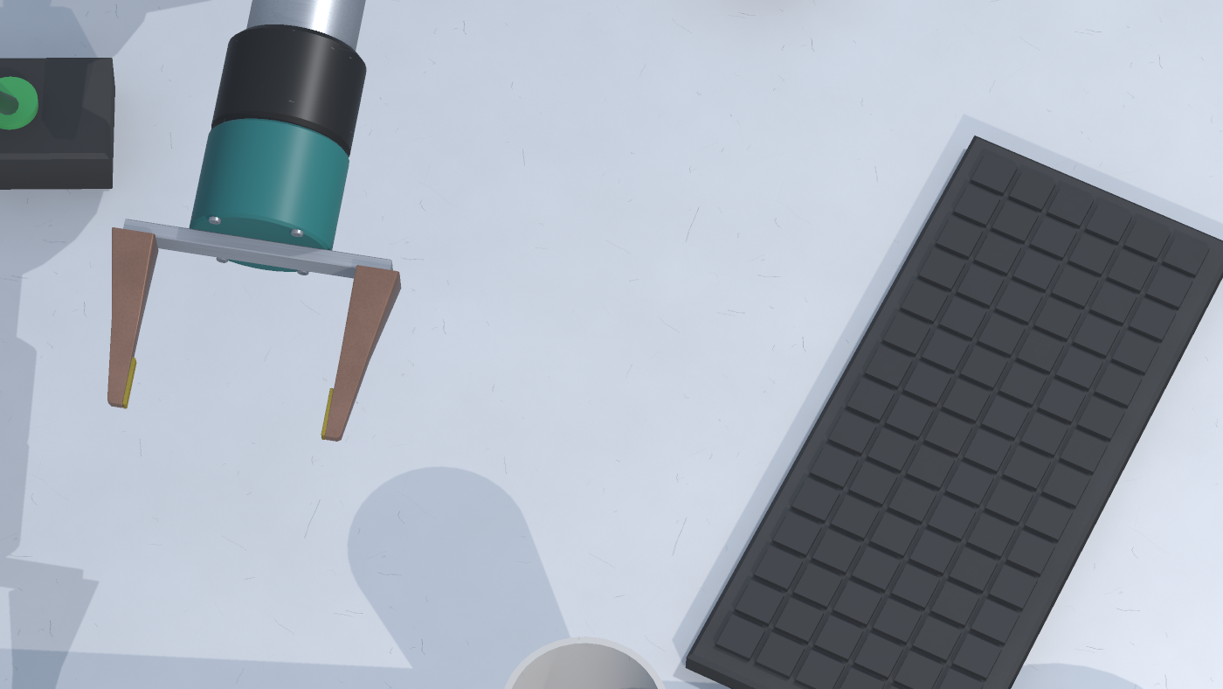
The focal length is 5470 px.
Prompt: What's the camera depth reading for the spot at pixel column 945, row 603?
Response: Estimated at 7.8 ft.

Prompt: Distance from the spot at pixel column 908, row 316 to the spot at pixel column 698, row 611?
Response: Around 0.6 ft.

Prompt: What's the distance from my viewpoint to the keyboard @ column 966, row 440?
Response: The depth is 7.9 ft.

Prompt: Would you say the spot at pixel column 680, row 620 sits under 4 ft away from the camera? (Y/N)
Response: N.

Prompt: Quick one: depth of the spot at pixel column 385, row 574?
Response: It's about 7.8 ft away.

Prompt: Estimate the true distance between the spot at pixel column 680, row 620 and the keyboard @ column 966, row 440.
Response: About 0.5 ft apart.

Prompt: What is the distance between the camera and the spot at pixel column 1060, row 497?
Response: The camera is 7.9 ft from the spot at pixel column 1060, row 497.

